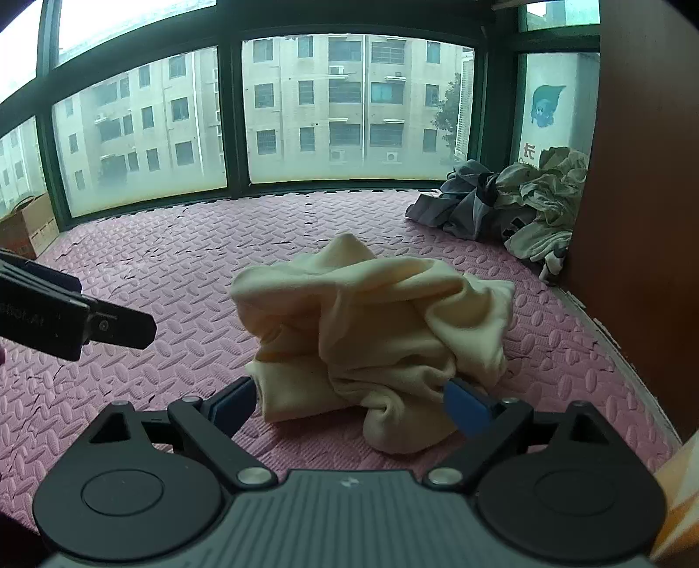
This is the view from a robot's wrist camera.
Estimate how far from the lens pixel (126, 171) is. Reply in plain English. 674 mm or so.
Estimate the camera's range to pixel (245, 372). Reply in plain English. Maybe 270 mm.
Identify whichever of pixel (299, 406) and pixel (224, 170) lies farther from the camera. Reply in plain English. Pixel (224, 170) sits farther back.
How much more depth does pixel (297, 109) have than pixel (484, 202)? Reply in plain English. 199 mm, approximately.
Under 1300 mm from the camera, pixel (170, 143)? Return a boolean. true
